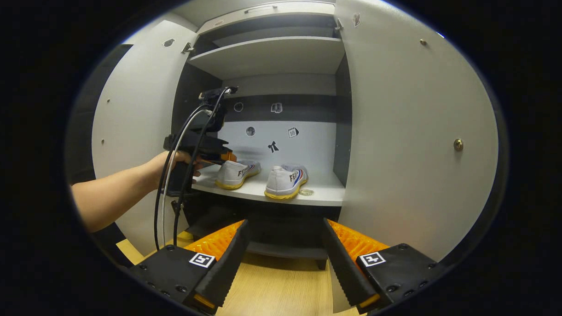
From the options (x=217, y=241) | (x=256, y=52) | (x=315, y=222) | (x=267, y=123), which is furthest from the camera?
(x=267, y=123)

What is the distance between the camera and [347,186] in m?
0.273

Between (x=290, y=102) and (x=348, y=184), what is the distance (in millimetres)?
402

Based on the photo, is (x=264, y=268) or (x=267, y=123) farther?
(x=267, y=123)

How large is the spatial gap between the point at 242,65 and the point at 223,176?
0.436 m

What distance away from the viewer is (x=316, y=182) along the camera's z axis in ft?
1.326

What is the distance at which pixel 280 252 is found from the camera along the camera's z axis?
318mm

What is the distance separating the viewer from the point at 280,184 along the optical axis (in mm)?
281

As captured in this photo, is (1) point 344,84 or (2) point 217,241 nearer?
(2) point 217,241

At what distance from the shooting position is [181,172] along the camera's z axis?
0.792 feet

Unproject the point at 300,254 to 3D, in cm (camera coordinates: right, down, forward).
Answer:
(5.0, 28.9, 30.7)

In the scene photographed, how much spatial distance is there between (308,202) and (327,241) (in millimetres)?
175

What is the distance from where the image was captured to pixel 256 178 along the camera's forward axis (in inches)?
16.81

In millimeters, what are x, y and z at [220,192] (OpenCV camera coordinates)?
(-144, 91, 318)

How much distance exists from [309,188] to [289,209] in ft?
0.865

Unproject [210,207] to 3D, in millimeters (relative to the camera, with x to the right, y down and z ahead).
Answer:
(-288, 224, 519)

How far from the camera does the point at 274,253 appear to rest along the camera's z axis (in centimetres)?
31.2

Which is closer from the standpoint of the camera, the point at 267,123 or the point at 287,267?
the point at 287,267

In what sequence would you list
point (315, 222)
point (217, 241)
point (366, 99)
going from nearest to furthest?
point (217, 241), point (366, 99), point (315, 222)

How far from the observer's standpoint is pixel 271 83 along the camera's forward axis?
1.696 feet

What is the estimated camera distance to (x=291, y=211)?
1.799 ft

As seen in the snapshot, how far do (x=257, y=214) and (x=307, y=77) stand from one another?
632mm

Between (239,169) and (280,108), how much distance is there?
0.320 metres
